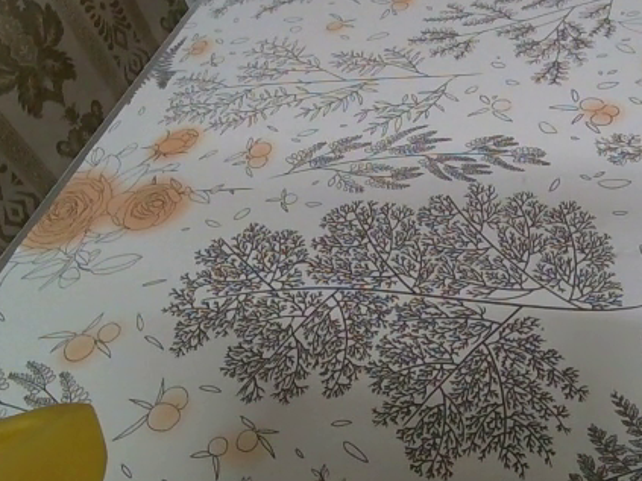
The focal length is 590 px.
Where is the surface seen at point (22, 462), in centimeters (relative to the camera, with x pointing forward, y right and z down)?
(8.3, -3.9, 2.9)

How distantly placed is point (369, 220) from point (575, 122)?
0.094 meters

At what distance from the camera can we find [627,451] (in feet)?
0.492

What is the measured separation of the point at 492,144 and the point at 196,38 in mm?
199

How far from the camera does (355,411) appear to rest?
178 millimetres

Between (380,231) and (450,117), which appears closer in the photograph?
(380,231)

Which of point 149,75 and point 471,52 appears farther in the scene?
point 149,75

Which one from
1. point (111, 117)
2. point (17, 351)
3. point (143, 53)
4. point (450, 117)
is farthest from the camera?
point (143, 53)

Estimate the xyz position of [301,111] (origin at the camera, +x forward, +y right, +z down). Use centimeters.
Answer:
(27.8, -0.9, -6.1)

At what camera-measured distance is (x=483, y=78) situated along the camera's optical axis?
260 millimetres

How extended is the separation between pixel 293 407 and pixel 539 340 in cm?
7.8

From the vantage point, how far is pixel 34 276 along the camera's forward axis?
25.2 centimetres

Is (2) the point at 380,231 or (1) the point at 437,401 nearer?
(1) the point at 437,401

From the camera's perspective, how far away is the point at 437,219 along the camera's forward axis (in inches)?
8.49

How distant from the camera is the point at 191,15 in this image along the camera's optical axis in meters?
0.373

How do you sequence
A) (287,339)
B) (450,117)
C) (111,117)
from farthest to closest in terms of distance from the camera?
(111,117)
(450,117)
(287,339)

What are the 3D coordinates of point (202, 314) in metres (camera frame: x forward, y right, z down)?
(0.216, -0.041, 0.026)

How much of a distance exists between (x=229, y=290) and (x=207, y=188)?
0.059 metres

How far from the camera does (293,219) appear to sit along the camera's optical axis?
235 mm

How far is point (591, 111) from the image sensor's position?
230mm

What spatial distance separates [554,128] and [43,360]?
212 millimetres

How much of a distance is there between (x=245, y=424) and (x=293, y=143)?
127 millimetres

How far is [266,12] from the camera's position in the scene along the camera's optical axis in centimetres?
34.7
